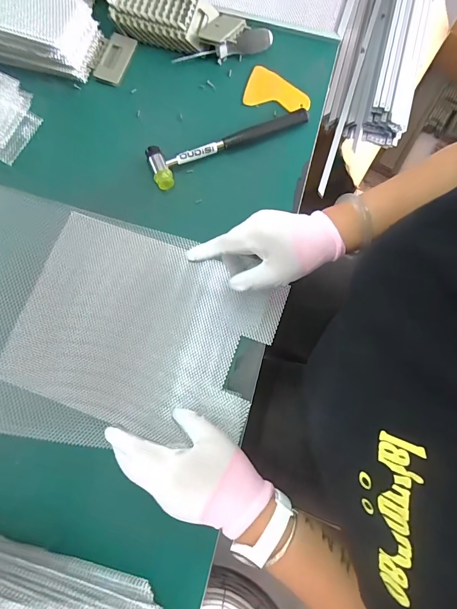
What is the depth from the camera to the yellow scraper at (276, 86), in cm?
55.1
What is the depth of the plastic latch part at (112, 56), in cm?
55.7
